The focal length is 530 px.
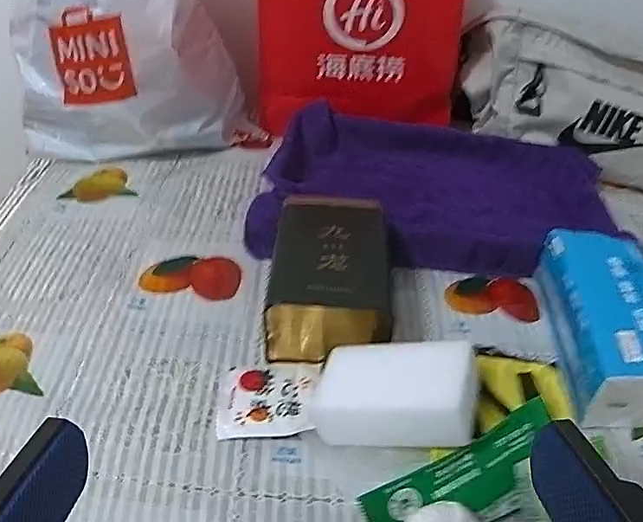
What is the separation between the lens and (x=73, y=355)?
13.60 inches

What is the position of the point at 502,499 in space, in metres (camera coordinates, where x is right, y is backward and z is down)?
(0.098, -0.255, 0.128)

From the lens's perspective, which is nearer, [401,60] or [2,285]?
[2,285]

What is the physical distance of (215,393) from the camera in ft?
1.091

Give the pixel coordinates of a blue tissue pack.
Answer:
(619, 325)

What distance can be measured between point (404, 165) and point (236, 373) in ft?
1.060

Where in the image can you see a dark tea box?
(331, 290)

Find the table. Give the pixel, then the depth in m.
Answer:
(164, 389), 0.331 m

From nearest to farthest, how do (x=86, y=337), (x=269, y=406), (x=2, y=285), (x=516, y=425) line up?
1. (x=516, y=425)
2. (x=269, y=406)
3. (x=86, y=337)
4. (x=2, y=285)

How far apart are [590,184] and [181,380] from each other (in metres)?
0.457

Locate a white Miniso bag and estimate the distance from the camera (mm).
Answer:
(112, 17), 428 mm

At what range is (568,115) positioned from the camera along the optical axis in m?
0.557

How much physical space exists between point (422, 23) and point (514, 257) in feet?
0.928

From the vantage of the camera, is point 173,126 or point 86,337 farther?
point 173,126

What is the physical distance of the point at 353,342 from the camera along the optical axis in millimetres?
333

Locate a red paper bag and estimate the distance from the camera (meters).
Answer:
(363,9), 0.523 meters

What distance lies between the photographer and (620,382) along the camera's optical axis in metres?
0.290

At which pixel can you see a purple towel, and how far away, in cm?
(433, 186), 54.1 cm

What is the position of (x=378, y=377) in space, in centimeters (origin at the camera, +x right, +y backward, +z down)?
(2.9, -26.5, 5.9)

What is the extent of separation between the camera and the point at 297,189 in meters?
0.476

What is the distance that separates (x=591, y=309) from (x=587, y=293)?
0.017 m

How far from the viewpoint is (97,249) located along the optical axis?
1.437 ft

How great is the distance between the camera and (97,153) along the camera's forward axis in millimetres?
543
